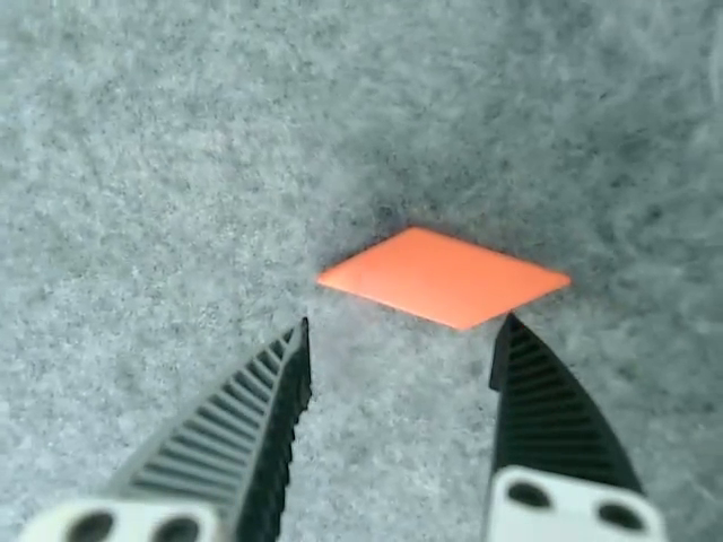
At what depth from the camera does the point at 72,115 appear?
0.514 feet

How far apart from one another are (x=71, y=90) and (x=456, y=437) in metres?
0.165

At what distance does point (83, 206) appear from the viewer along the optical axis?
16.3 centimetres

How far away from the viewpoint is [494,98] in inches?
5.83

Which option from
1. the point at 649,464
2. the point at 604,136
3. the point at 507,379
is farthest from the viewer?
the point at 649,464

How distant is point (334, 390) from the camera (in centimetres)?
17.2

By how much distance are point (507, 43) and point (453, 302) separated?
0.076 metres

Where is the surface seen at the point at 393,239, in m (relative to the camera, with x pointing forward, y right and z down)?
(0.154, 0.010, -0.010)

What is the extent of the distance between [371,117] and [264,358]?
0.080 metres

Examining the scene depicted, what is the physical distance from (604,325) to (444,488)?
0.077 m

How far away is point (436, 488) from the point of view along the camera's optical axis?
0.178m

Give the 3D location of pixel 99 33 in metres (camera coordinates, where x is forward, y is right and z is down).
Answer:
(0.152, -0.077, -0.071)

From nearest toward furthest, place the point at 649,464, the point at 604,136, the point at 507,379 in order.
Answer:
the point at 507,379
the point at 604,136
the point at 649,464

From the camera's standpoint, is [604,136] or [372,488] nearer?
[604,136]

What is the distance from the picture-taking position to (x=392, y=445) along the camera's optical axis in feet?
0.575

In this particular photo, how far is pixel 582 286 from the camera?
0.520ft

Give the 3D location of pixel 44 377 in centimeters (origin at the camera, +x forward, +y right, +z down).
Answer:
(18.0, -11.1, 3.7)

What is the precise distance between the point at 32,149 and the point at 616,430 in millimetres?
206

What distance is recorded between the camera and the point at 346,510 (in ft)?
0.598

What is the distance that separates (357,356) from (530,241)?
6.6cm

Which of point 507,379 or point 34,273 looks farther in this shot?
point 34,273

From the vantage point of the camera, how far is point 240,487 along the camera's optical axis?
0.078 m

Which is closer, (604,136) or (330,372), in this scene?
(604,136)
